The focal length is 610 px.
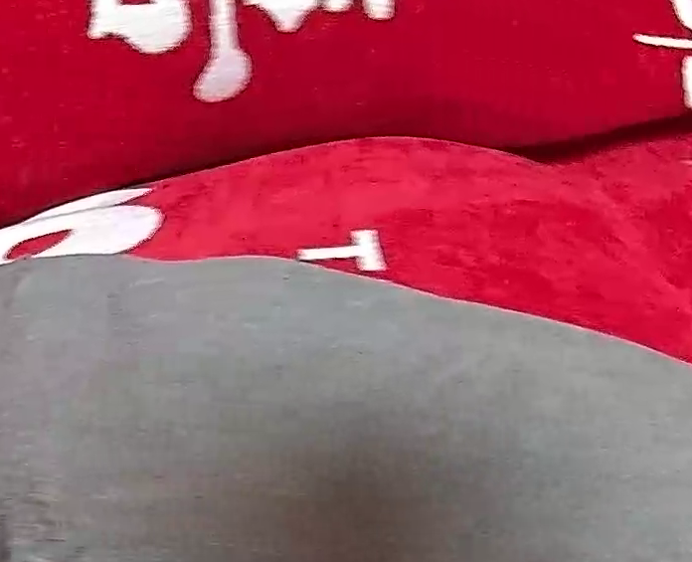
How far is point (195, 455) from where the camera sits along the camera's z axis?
0.582 ft

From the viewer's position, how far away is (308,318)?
220 millimetres

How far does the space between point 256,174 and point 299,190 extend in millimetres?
39

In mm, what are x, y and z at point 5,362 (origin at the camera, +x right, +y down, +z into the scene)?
(-144, 28, 230)

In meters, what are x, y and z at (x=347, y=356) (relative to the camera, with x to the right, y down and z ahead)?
(0.000, 0.025, 0.205)

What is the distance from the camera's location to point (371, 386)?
0.195 m

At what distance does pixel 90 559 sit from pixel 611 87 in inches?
15.09

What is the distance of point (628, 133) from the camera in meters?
0.385

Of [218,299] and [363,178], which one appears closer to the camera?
[218,299]

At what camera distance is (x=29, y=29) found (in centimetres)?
28.6

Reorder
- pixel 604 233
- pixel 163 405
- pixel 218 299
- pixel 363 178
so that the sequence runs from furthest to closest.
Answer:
1. pixel 363 178
2. pixel 604 233
3. pixel 218 299
4. pixel 163 405

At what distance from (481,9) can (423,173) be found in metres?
0.108

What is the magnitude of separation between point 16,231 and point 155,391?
21.6 centimetres

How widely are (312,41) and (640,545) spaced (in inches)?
11.48

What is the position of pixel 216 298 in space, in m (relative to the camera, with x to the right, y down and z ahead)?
(-0.050, 0.006, 0.235)

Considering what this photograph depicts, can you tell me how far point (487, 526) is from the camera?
15.7cm

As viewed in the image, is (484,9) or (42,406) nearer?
(42,406)

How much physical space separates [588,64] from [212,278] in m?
0.270

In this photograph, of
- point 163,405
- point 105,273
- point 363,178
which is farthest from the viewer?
point 363,178

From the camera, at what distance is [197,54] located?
317 millimetres

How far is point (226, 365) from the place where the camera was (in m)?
0.206

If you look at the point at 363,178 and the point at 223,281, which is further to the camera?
the point at 363,178

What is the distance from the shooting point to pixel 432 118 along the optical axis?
37.5 cm
